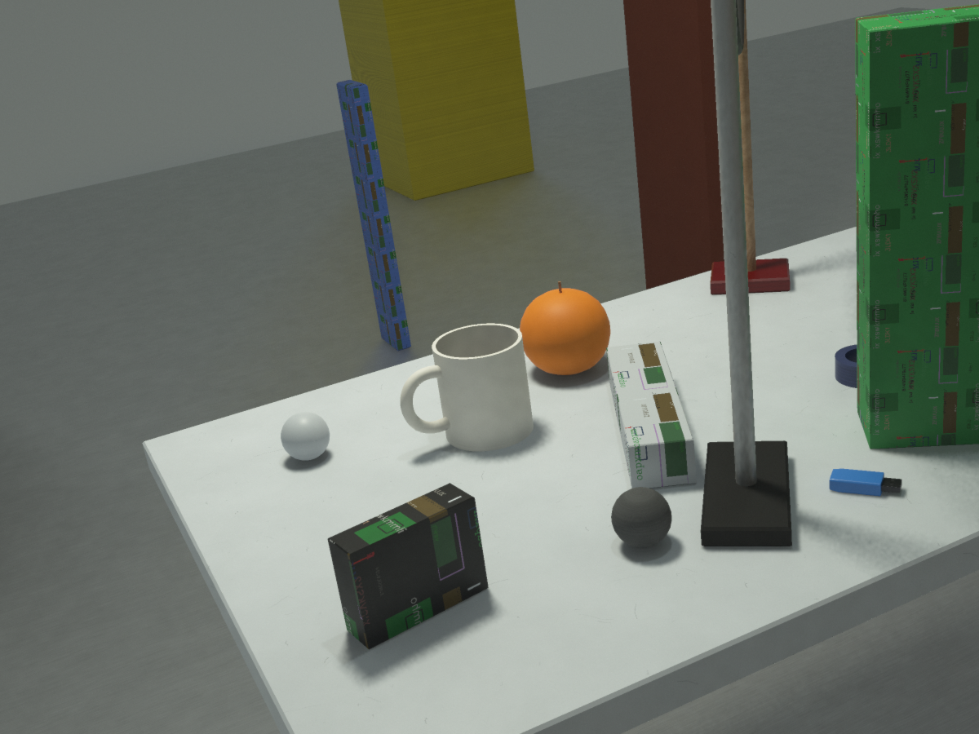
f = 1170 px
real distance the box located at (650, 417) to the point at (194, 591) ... 126 cm
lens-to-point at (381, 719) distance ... 65 cm
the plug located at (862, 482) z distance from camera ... 80 cm
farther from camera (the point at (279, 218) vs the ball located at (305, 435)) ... the point at (279, 218)
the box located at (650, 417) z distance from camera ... 87 cm
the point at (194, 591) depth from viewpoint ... 192 cm
